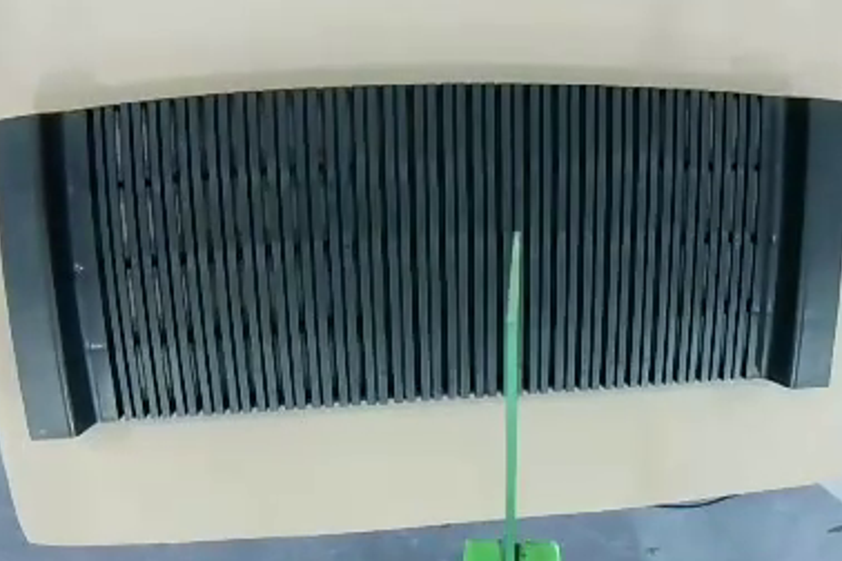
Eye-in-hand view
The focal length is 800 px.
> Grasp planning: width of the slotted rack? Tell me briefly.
About 17.8 cm, judging by the image.
